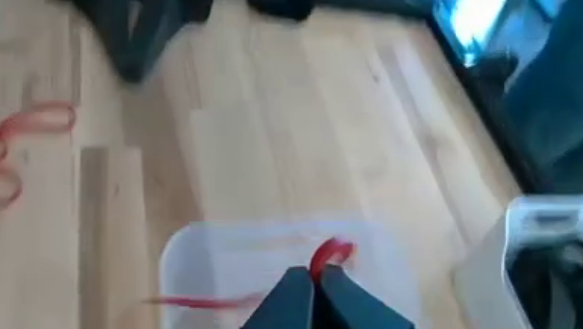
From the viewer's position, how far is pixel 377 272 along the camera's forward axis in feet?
1.238

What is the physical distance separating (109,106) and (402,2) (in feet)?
1.305

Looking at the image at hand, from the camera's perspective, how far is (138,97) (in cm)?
41.5

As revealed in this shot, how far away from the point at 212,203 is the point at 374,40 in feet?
1.043

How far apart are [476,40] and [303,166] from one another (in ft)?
1.075

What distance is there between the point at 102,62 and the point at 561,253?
0.405 metres

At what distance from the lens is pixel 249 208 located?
1.240ft

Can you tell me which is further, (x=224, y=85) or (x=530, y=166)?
(x=530, y=166)

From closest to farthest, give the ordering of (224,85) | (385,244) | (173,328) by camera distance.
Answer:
(173,328) → (385,244) → (224,85)

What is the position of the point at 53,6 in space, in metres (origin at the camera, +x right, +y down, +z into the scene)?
(-0.219, -0.144, 0.453)

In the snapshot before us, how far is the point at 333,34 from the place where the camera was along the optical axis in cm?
56.7

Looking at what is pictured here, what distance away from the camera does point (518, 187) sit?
0.497 metres

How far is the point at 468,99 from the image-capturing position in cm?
56.9

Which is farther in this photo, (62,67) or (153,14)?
(62,67)

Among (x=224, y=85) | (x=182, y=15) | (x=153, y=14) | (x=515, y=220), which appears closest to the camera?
(x=153, y=14)

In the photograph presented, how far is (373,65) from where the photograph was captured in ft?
1.811

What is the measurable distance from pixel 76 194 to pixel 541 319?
331mm

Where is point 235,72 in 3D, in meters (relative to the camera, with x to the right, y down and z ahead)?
(-0.054, -0.087, 0.475)

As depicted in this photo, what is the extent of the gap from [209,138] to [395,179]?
0.560 feet

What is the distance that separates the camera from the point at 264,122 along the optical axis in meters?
0.443

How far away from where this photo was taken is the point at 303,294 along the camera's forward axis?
0.084 m

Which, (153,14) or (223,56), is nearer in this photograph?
(153,14)

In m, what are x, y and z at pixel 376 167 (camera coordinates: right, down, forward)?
(0.077, 0.003, 0.451)
